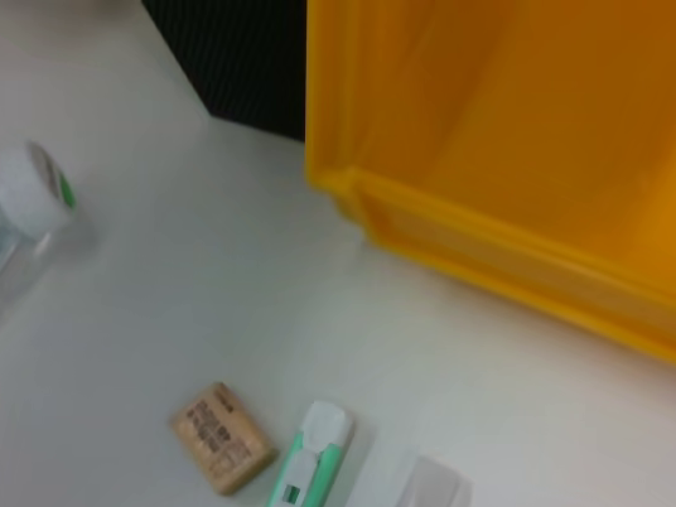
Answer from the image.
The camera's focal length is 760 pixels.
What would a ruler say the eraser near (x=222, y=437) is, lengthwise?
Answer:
close to 3.2 cm
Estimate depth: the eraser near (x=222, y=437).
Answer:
Roughly 24.6 cm from the viewpoint.
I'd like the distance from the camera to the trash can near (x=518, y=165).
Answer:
Its depth is about 27.2 cm.
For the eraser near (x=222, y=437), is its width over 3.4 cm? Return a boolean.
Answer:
False
